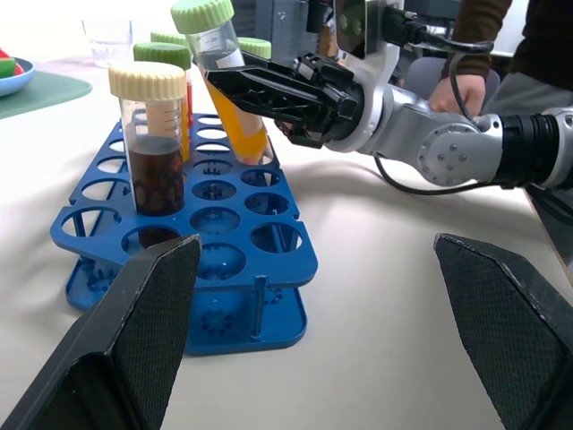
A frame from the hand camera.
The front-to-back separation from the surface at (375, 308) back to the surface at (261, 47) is 7.3 cm.
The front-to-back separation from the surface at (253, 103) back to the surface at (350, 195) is 11.1 cm.
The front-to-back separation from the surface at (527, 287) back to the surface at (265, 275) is 9.9 cm.
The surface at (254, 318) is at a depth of 18.2 cm.
